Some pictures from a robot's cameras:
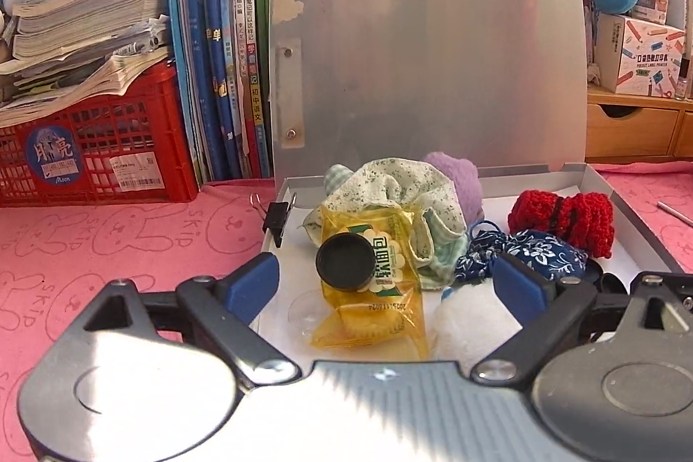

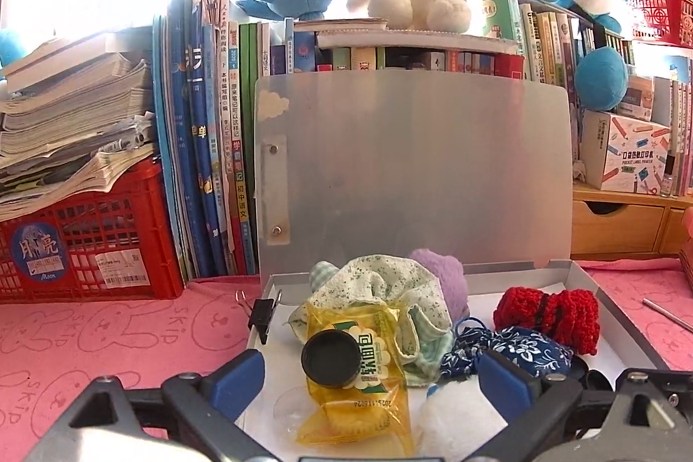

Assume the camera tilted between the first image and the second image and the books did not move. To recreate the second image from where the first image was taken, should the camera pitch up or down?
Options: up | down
up
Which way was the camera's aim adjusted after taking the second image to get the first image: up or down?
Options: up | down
down
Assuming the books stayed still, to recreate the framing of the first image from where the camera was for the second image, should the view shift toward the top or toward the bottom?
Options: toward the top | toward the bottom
toward the bottom
